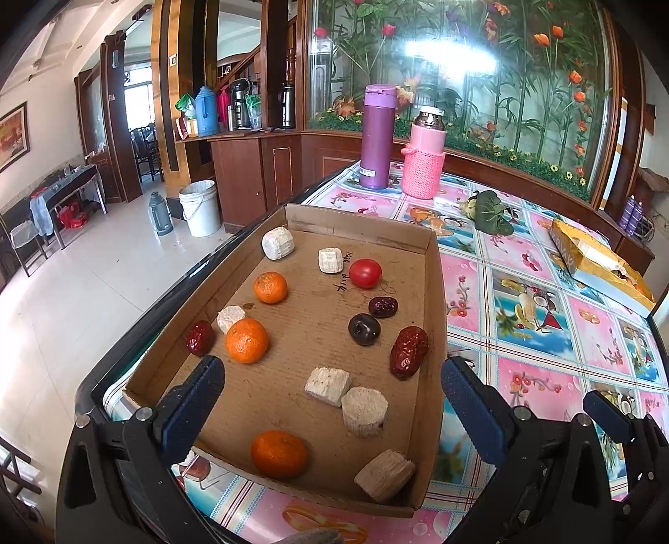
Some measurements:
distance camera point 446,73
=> 90 cm
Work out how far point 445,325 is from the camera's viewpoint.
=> 19 cm
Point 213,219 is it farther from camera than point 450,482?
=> yep
